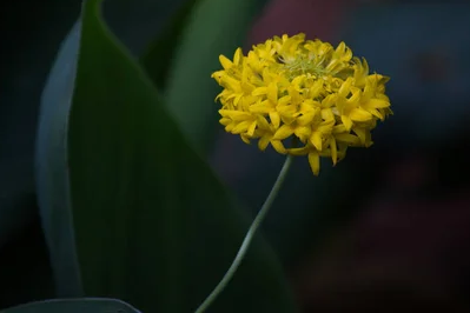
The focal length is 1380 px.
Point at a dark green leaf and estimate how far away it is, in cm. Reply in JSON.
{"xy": [216, 33], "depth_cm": 37.0}
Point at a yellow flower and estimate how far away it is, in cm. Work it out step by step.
Position in the image: (302, 98)
Opposite edges: (212, 77), (391, 112)
Apparent size = sqrt((391 - 212)^2 + (112 - 77)^2) = 182 px
Real size ≈ 3.9 cm
Depth = focal length * real size / apparent size = 1380 * 3.9 / 182 = 29.6 cm
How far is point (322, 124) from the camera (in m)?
0.29
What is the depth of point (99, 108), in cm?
34.0
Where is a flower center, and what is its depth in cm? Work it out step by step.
Position in the image: (303, 66)
Opposite edges: (280, 60), (330, 73)
Apparent size = sqrt((330 - 280)^2 + (73 - 60)^2) = 52 px
Real size ≈ 1.1 cm
Depth = focal length * real size / apparent size = 1380 * 1.1 / 52 = 29.2 cm
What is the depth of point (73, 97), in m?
0.33
